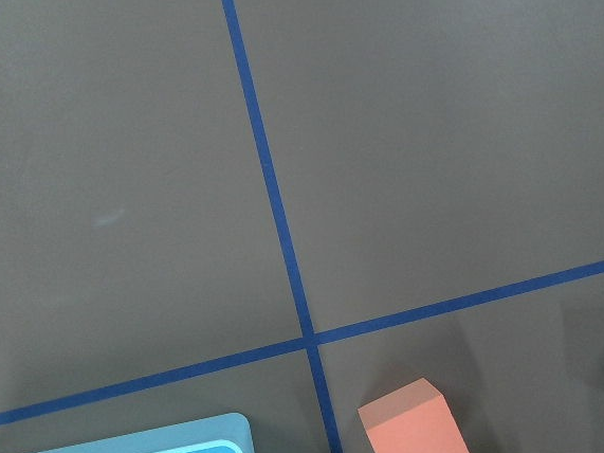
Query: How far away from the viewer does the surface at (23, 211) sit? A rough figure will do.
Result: 0.42 m
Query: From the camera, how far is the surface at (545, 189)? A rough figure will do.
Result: 0.43 m
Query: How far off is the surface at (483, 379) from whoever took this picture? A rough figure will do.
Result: 0.42 m
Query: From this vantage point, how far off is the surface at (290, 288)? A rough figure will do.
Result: 0.42 m
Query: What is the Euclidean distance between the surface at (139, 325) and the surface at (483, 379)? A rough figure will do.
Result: 0.30 m
